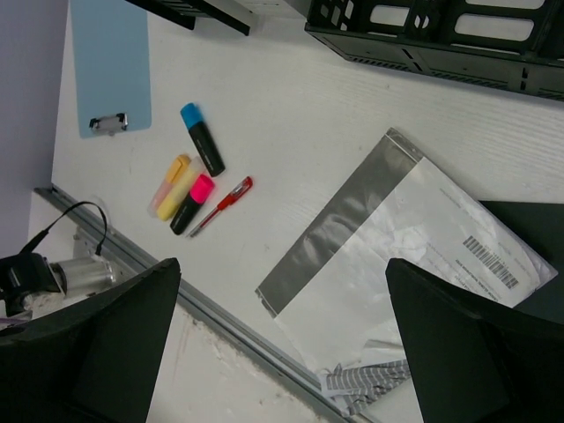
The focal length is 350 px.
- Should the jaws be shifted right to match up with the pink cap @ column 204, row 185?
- no
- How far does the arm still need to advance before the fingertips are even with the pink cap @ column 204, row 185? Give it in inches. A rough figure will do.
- 10 inches in the pointing direction.
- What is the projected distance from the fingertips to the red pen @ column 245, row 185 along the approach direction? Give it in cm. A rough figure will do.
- Something like 24 centimeters.
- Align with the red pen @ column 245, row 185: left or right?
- Confirmed: left.
